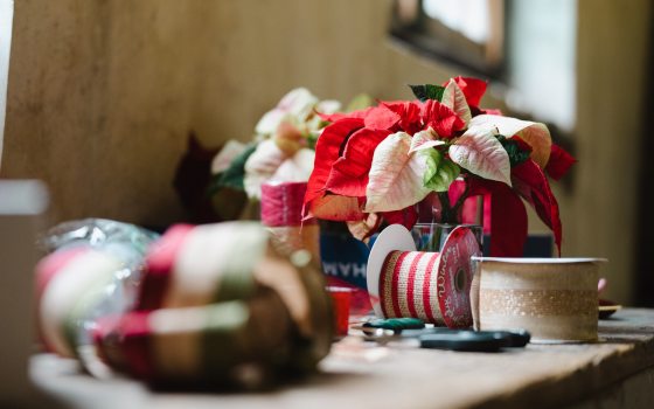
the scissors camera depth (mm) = 1104
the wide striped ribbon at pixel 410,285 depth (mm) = 1273
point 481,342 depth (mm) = 1088
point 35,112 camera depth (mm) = 1406
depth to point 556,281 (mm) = 1163
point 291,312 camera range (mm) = 965
